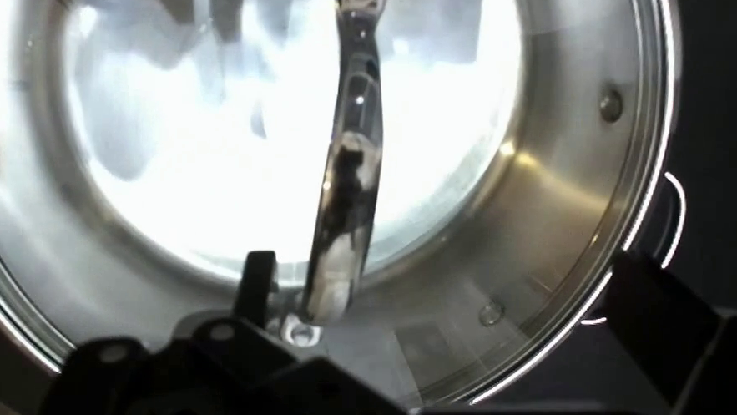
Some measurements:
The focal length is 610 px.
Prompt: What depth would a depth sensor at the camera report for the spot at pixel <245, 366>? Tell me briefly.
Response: Approximately 10.3 centimetres.

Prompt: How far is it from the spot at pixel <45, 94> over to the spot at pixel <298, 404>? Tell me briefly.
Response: Roughly 24.3 centimetres.

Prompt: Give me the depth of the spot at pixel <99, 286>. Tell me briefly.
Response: 26.1 centimetres.

